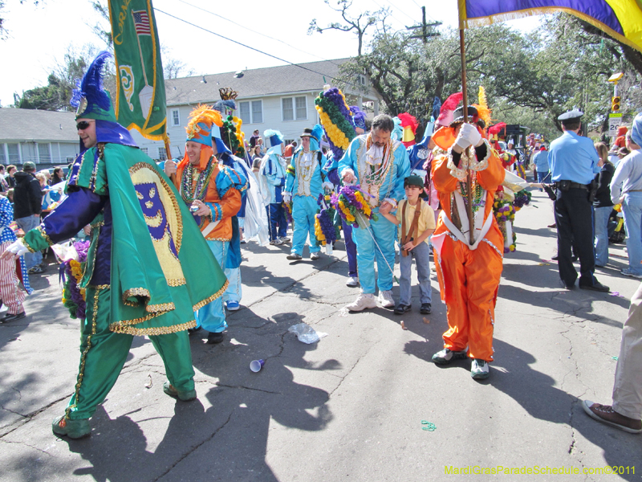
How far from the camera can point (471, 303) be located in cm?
356

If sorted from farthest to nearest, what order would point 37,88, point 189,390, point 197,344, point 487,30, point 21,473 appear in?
point 37,88
point 487,30
point 197,344
point 189,390
point 21,473

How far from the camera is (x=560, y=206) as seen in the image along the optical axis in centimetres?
606

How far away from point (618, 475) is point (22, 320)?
617 centimetres

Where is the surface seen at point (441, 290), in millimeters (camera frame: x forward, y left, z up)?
(3785, -1037, -424)

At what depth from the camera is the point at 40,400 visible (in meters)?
3.44

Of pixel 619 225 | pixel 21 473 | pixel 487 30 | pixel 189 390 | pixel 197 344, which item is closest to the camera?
pixel 21 473

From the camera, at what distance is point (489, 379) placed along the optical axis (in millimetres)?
3535

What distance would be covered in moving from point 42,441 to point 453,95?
197 inches

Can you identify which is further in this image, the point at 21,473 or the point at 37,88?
the point at 37,88

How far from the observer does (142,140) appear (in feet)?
114

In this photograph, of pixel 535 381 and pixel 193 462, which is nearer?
pixel 193 462

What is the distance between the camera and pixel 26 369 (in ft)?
13.1

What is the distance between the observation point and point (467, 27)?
3.15 meters

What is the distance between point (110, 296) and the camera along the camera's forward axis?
279cm

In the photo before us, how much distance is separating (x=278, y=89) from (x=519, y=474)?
30.5m

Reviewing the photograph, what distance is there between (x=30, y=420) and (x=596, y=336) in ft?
16.4

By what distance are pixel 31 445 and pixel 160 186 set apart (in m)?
1.89

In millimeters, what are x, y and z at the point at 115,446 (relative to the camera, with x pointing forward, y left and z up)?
(2826, 1315, -1315)

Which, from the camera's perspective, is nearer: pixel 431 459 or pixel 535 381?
pixel 431 459

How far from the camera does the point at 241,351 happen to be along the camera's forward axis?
4230mm

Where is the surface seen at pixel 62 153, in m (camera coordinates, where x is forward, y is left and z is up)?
(34.03, 19.99, 6.72)

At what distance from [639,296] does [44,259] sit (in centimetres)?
1004
